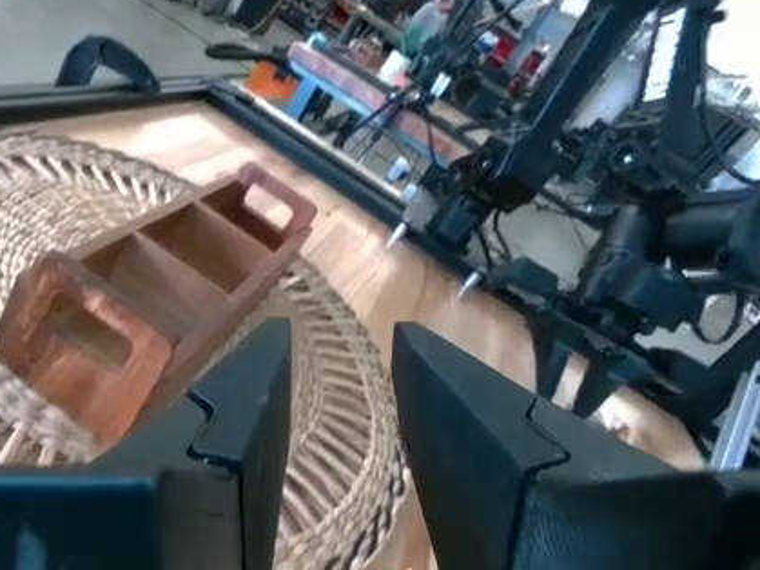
What forward distance along the approach axis separates the fingertips from the box @ 153,282? Roughly is fine.
Answer: Roughly 21cm
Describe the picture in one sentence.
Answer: A robot gripper is held over a wooden table with a handled, divided wooden tray on a round woven mat, with other robot arms and a cluttered workshop behind.
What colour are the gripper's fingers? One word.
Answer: Black
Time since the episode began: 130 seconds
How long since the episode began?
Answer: 130 seconds
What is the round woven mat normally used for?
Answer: Protecting a table surface
